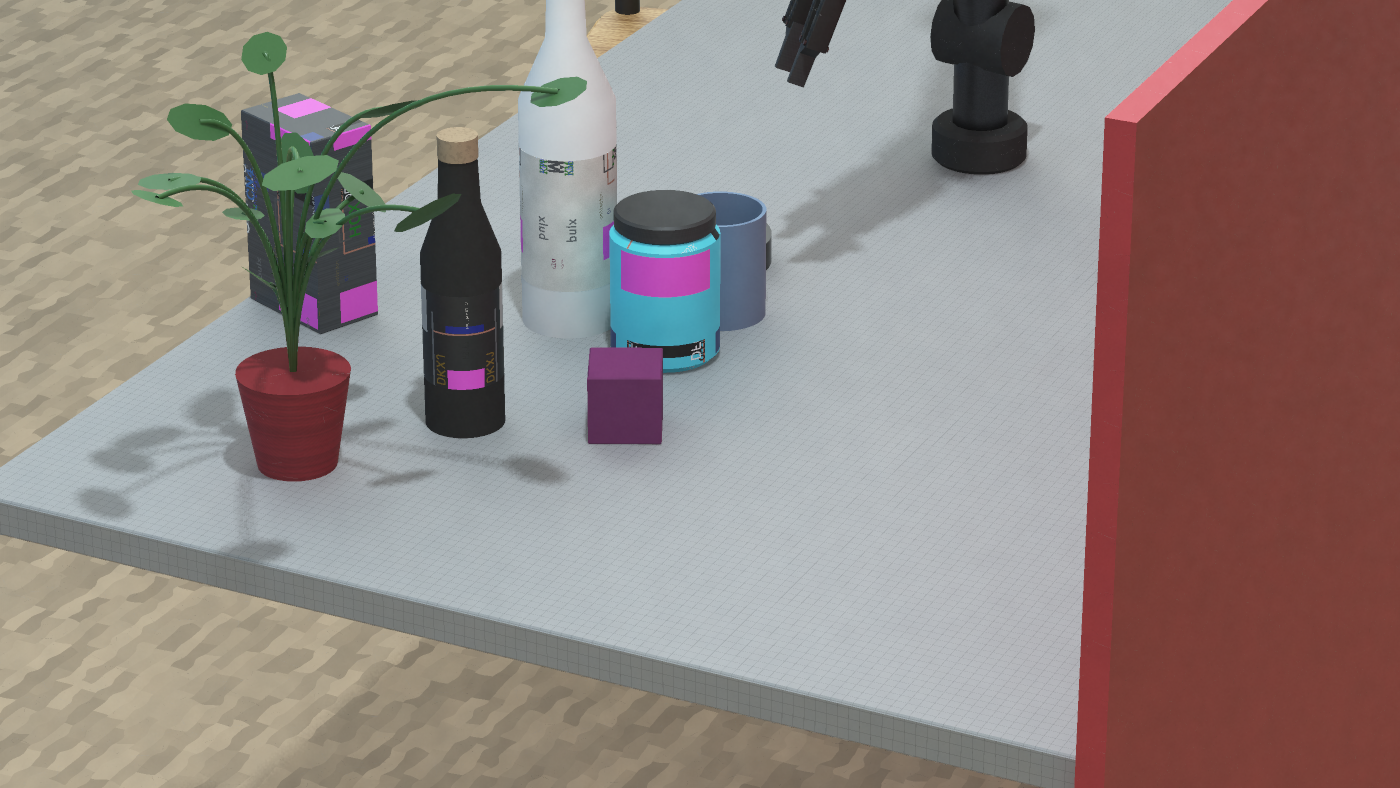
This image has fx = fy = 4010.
From the viewpoint of this photo, the bottle at (462, 301) is 294 cm away.
From the viewpoint of this photo, the jar at (666, 277) is 305 cm away.
From the viewpoint of this photo, the cube at (625, 395) is 296 cm away.
From the viewpoint of this photo, the point at (910, 370) is 309 cm away.
From the viewpoint of this photo, the point at (616, 417) is 297 cm away.
From the viewpoint of this photo, the point at (563, 711) is 399 cm away.
The depth of the point at (171, 335) is 481 cm.
The Euclidean distance from the jar at (666, 277) to the point at (910, 370) measures 21 cm.
